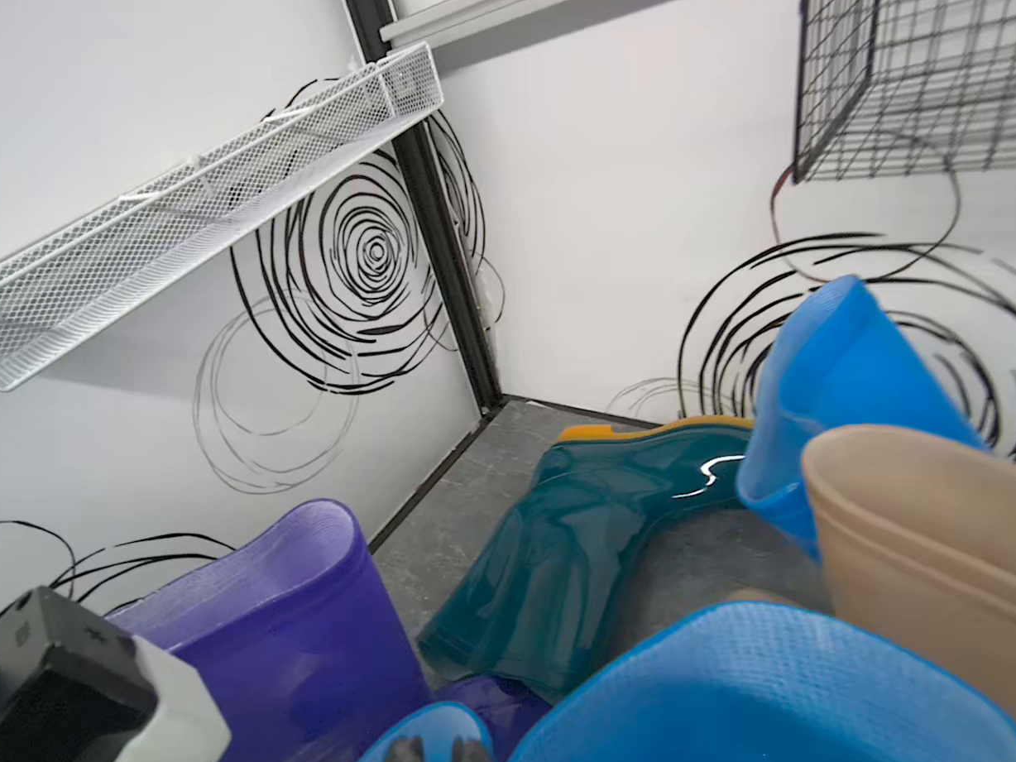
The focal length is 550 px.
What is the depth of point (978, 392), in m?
0.453
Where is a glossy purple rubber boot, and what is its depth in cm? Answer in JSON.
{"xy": [278, 619], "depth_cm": 24.9}
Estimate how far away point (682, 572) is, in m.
0.494
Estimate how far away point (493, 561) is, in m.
0.506
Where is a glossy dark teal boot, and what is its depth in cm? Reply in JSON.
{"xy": [526, 619], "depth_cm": 45.6}
